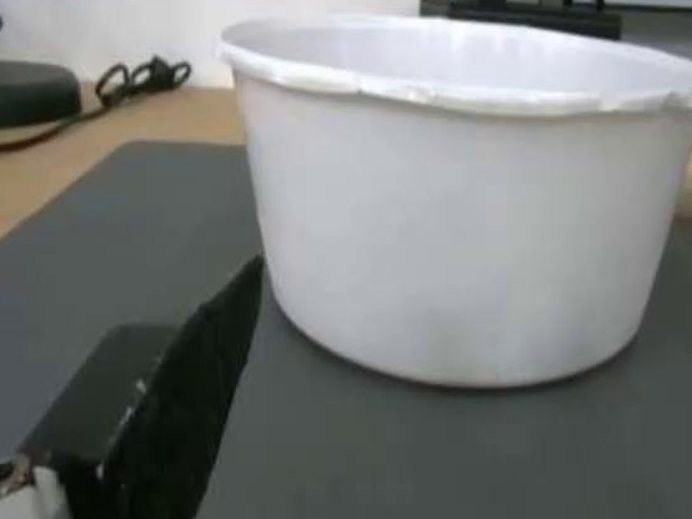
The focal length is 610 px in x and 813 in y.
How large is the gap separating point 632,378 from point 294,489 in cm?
14.4

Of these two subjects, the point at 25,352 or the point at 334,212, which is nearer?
the point at 334,212

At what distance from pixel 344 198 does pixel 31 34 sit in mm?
680

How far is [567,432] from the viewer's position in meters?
0.210

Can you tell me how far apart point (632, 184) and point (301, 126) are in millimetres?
116

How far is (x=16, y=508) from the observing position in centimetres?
7.6

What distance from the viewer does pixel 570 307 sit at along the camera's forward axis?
0.705 ft

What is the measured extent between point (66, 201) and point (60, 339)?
15.7cm

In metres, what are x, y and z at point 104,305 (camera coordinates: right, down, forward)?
(-0.105, 0.016, 0.288)

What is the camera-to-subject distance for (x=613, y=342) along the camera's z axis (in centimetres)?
23.7

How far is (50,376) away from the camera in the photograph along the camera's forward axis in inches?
9.53

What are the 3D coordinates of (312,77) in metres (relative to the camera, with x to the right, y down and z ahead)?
(-0.009, -0.043, 0.197)

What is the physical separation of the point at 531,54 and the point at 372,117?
201 millimetres

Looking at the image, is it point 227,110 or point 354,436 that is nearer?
point 354,436

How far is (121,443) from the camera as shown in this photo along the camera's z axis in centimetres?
8.4

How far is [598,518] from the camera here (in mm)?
177

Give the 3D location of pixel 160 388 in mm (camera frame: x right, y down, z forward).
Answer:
(-27, 14, 94)

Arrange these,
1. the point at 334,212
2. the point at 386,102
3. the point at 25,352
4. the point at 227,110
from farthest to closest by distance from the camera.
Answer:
the point at 227,110 > the point at 25,352 > the point at 334,212 > the point at 386,102

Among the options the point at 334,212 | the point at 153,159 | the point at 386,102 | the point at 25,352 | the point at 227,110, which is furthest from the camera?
the point at 227,110

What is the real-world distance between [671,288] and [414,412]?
0.175 metres

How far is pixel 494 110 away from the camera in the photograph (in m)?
0.178

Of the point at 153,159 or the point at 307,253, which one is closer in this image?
the point at 307,253

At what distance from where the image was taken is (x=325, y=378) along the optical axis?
0.241m
